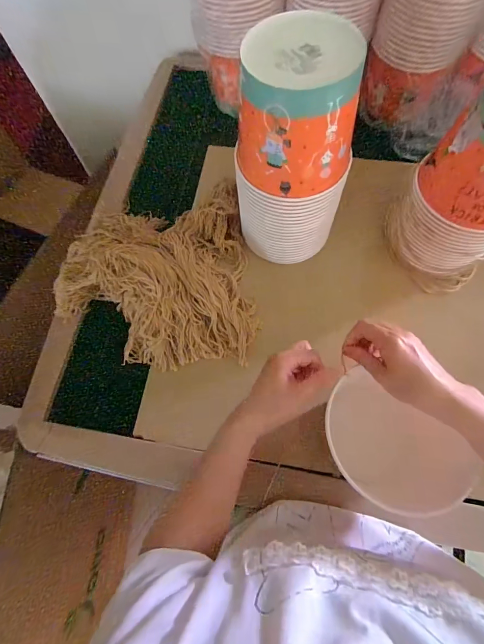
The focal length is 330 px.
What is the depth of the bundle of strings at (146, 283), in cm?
55.0
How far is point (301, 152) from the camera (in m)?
0.385
